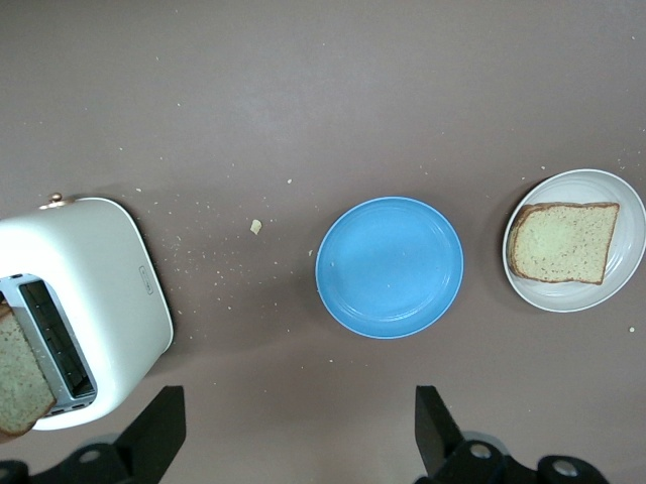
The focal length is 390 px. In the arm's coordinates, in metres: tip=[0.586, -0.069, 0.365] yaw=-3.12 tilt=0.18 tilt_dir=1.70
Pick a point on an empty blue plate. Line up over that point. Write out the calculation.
Empty blue plate: pixel (390, 266)
Where the gripper would land: (312, 218)
Error right in the image ≈ 0.106 m
Error up in the image ≈ -0.069 m
Image right, in the arm's axes = (cos(yaw), sin(yaw)) = (cos(-3.12), sin(-3.12)) = (-1.000, -0.022)
Image up, in the arm's axes = (-sin(yaw), cos(yaw)) = (0.022, -1.000)
Move = error right × image right + error up × image up = 0.106 × (-1.000, -0.022) + (-0.069) × (0.022, -1.000) = (-0.108, 0.067) m
Target = tip + move = (0.586, -0.069) + (-0.108, 0.067) = (0.478, -0.002) m
Length of the move = √((-0.108)² + 0.067²) = 0.127 m
Lined up before the move (within 0.02 m)? 0.127 ≥ 0.02, so no
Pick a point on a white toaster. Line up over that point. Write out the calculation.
White toaster: pixel (91, 272)
Where the gripper would land: (312, 218)
Error right in the image ≈ -0.222 m
Error up in the image ≈ -0.022 m
Image right, in the arm's axes = (cos(yaw), sin(yaw)) = (cos(-3.12), sin(-3.12)) = (-1.000, -0.022)
Image up, in the arm's axes = (-sin(yaw), cos(yaw)) = (0.022, -1.000)
Move = error right × image right + error up × image up = -0.222 × (-1.000, -0.022) + (-0.022) × (0.022, -1.000) = (0.222, 0.027) m
Target = tip + move = (0.586, -0.069) + (0.222, 0.027) = (0.808, -0.042) m
Length of the move = √(0.222² + 0.027²) = 0.224 m
Lined up before the move (within 0.02 m)? 0.224 ≥ 0.02, so no
